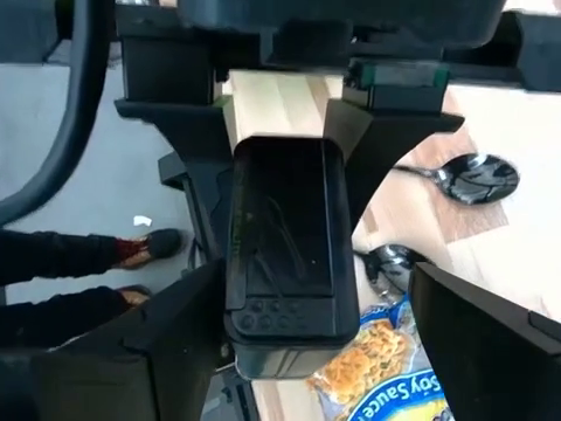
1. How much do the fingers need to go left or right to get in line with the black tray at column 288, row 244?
0.4 in left, more or less.
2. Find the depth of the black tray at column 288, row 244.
Close to 3.6 in.
